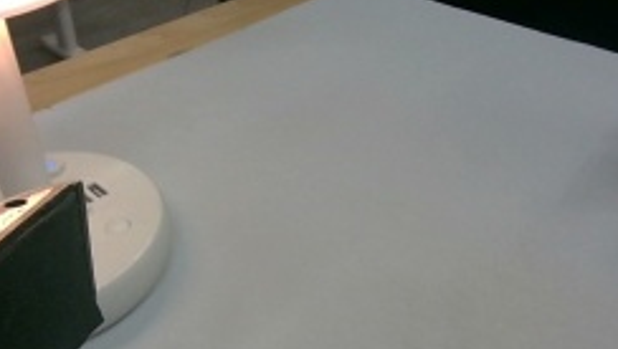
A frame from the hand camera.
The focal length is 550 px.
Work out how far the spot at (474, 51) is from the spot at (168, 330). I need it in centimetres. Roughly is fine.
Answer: About 39 centimetres.
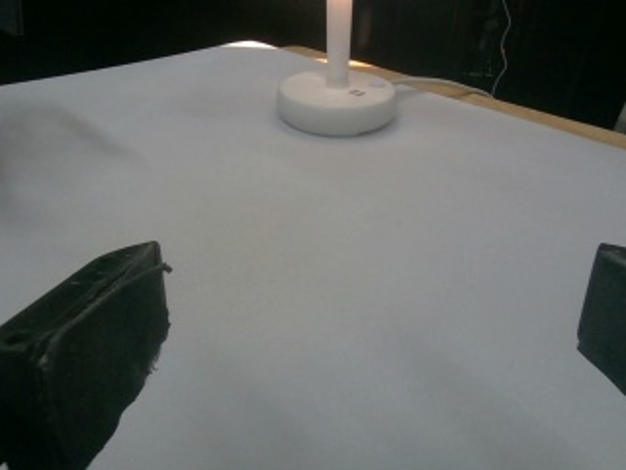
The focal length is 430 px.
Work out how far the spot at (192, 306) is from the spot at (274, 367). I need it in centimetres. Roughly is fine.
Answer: About 6 centimetres.
